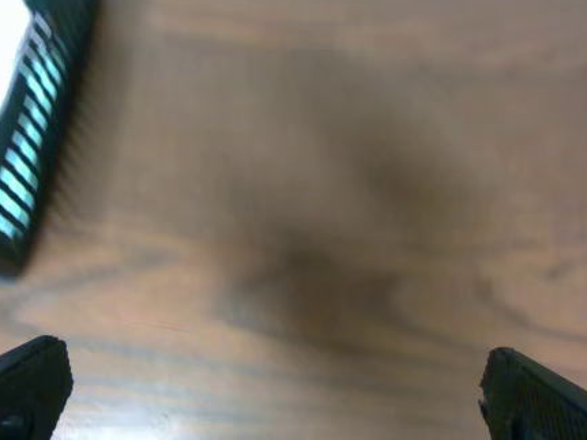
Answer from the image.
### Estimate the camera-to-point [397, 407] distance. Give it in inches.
11

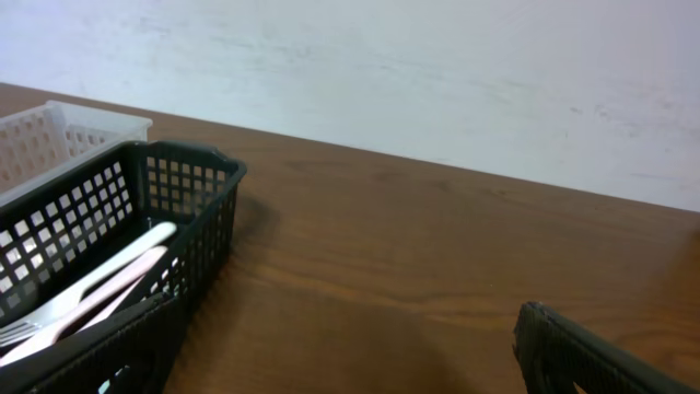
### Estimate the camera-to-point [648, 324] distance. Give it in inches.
14

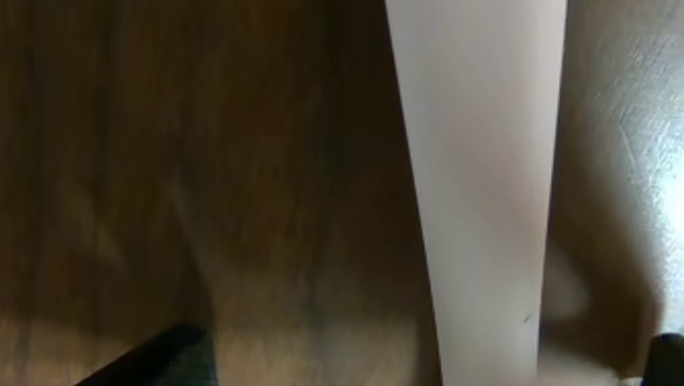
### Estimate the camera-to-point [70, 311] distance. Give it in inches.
4

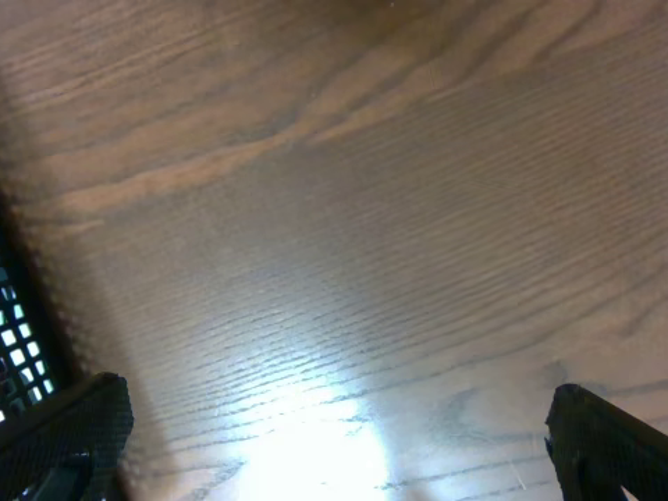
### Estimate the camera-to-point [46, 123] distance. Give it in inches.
11

